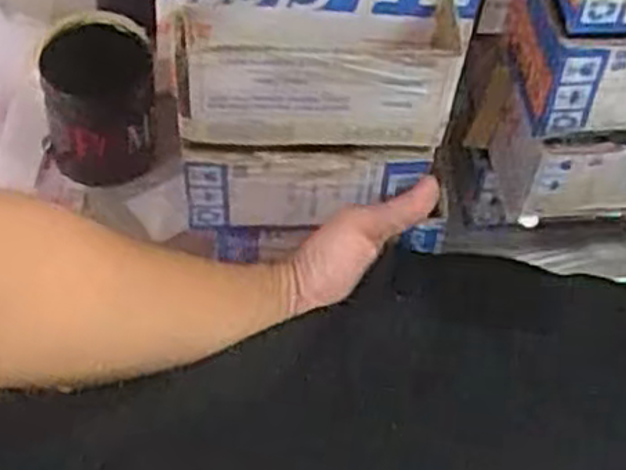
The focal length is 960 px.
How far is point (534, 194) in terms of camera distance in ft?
2.080

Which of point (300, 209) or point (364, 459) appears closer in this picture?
point (364, 459)

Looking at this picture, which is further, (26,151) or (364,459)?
(26,151)

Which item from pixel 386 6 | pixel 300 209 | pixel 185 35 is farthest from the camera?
pixel 300 209

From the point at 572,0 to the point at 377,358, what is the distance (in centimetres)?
22.7

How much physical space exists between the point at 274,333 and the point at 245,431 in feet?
0.188

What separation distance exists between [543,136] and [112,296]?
0.934 ft

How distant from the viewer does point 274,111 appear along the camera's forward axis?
0.549 metres

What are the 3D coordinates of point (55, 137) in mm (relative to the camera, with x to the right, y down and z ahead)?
(-203, -77, 755)

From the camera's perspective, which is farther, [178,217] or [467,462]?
[178,217]

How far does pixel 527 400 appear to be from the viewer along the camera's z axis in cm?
54.1

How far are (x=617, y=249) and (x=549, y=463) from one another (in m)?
0.267

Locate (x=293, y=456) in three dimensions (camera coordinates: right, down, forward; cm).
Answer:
(-1.1, 12.2, 53.5)

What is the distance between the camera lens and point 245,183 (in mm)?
597

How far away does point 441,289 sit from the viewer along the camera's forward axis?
577 mm

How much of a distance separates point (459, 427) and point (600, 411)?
0.252 feet

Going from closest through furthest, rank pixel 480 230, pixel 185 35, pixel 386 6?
pixel 185 35 → pixel 386 6 → pixel 480 230

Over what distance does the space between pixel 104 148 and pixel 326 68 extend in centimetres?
27.2

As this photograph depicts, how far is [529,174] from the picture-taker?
622mm

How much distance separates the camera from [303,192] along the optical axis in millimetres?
606

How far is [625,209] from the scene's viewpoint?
2.203ft

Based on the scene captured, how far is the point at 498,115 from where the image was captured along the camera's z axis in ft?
2.203

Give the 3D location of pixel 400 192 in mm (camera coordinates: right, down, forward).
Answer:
(54, -26, 601)
